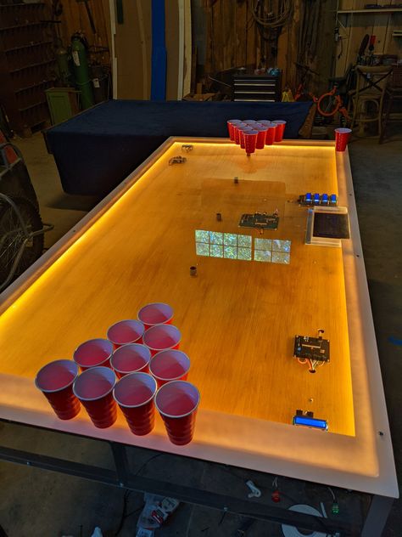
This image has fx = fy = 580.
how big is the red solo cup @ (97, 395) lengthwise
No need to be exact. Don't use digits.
thirteen centimetres
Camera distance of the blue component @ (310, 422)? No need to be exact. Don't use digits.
one hundred twenty-six centimetres
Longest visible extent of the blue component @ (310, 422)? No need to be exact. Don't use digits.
seven centimetres
